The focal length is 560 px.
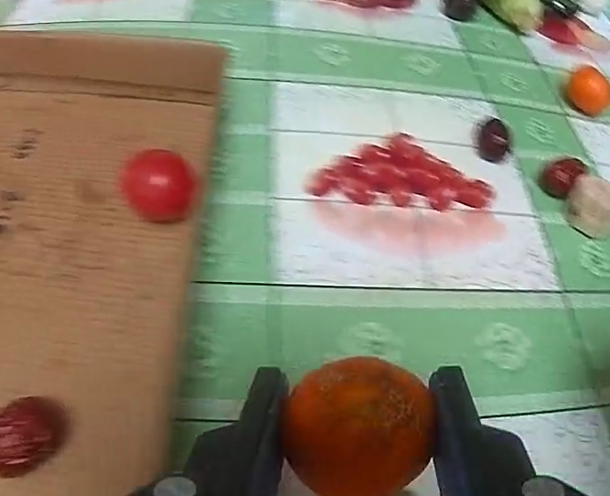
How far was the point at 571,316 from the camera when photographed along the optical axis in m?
0.237

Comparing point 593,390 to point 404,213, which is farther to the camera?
point 404,213

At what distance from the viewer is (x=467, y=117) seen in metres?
0.317

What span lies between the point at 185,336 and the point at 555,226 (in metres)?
0.192

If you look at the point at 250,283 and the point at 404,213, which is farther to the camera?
the point at 404,213

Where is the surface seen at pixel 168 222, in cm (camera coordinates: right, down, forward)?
(-5.9, -1.1, 23.9)

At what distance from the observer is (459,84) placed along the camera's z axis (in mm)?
339

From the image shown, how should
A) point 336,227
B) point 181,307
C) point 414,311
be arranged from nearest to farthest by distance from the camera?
point 181,307, point 414,311, point 336,227

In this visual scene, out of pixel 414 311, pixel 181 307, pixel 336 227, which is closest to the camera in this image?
pixel 181 307

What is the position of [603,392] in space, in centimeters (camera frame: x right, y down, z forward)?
(12.8, 6.3, 21.4)

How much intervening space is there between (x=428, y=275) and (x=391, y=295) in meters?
0.021

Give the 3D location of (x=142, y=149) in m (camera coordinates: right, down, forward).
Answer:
(-0.080, -0.048, 0.265)

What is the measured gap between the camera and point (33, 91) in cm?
28.3

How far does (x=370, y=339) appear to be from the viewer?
0.720 ft

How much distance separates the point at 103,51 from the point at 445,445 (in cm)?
25.4

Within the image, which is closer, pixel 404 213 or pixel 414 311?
pixel 414 311

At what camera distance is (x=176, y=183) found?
224mm

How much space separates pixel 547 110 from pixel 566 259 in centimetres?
12.9

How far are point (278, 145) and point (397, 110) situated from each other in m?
0.078

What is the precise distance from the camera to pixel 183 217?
23.8cm

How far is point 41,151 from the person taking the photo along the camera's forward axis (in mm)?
257

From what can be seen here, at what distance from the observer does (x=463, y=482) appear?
83 mm

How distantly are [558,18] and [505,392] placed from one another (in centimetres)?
37.9
